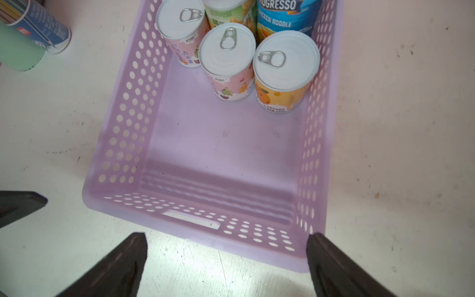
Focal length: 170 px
> wrist camera vertical offset from the gripper's centerline to the pink-labelled can located at (228, 43)
Give it in cm.
Estimate: 10.5 cm up.
> What about the basket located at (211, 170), within 30 cm of the jaw tips? Reply YES or NO.
YES
> Measured only along the gripper's pointing direction, how far away from the fingertips is the pink-labelled can located at (228, 43)? Give it in cm.
Approx. 19.3 cm.
> how much sideways and how much vertical for the gripper to target the yellow can located at (287, 54)
Give it in cm.
Correction is 6.8 cm right and 9.3 cm up.
> how much do we shift the wrist sideways to center the fingers on the pink-labelled can located at (228, 43)
Give it in cm.
Maybe 0.5 cm left.
> Give me the depth of the yellow can located at (287, 54). Give it in cm.
The depth is 20.4 cm.
